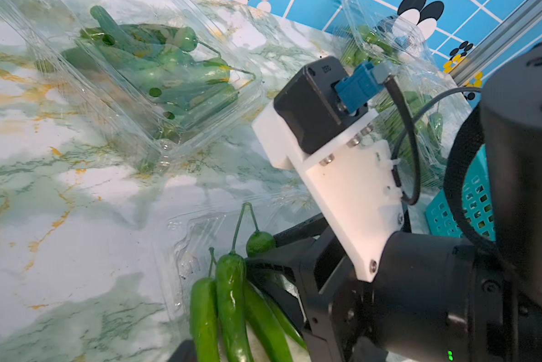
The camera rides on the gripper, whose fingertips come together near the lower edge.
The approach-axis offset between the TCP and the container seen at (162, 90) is 17 cm.
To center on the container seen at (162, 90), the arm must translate left.
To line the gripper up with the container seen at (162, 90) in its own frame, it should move 8 cm to the left and 4 cm up.
